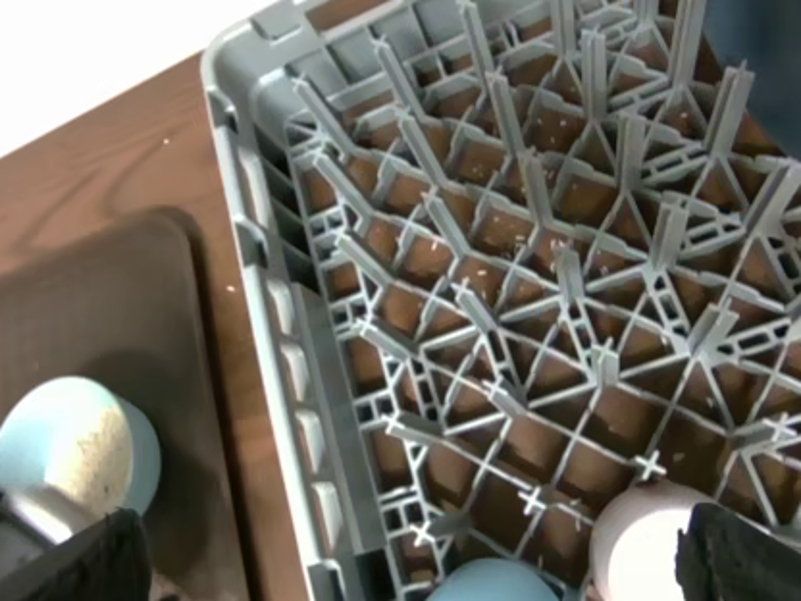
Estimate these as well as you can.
how far forward along the tool axis is the grey rack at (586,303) relative to the finger tips
Answer in centimeters.
26.8 cm
The gripper needs to line up with the grey rack; what side-to-side move does that take (centimeters)?
right: 10.5 cm
